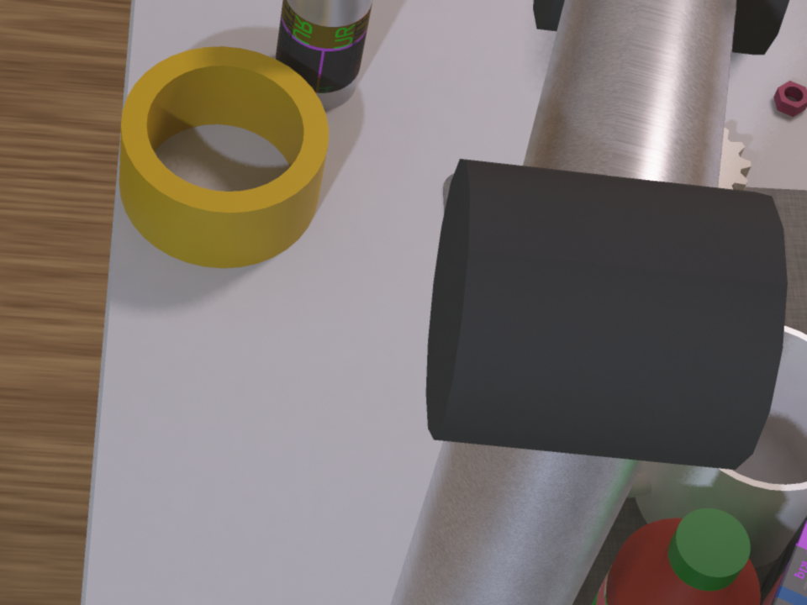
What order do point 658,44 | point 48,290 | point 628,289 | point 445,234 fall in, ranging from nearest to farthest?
1. point 628,289
2. point 445,234
3. point 658,44
4. point 48,290

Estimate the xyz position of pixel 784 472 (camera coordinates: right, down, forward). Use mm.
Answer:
(182, 81, 982)

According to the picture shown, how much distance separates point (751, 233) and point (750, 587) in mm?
402

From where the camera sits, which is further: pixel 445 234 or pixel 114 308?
pixel 114 308

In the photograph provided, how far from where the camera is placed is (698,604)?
81.6cm

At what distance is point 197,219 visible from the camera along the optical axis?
3.191ft

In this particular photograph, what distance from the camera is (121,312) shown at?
0.985 m

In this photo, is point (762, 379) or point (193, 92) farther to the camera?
point (193, 92)

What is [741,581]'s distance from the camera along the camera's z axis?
0.824 meters

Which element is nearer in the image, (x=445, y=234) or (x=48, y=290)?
(x=445, y=234)

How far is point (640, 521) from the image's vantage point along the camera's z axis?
0.962 m

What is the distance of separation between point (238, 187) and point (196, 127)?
0.140 feet

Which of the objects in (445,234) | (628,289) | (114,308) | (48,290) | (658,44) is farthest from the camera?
(48,290)

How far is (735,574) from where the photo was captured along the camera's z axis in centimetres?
80.4

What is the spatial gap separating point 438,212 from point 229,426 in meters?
0.165

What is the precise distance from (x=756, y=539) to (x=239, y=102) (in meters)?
0.337

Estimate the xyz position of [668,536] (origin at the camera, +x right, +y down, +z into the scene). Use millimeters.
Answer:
(107, 95, 829)

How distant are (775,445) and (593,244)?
1.842 feet

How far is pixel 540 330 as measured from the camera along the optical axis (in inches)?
17.58

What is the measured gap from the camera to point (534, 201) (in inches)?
17.92

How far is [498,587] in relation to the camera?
0.553 metres

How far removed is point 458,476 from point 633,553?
1.068ft

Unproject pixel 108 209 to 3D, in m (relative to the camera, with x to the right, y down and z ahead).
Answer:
(-0.283, -0.089, 1.968)
